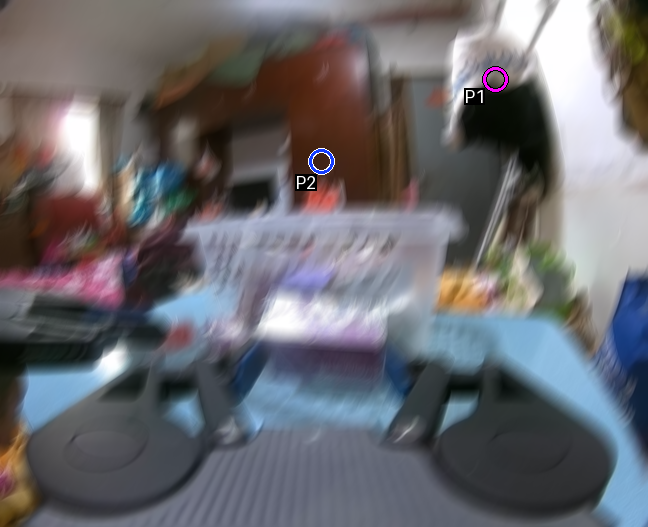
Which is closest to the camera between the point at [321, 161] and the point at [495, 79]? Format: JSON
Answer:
{"estimate": "point at [495, 79]"}
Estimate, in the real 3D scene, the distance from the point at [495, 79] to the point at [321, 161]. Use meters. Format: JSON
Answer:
{"estimate_m": 1.71}
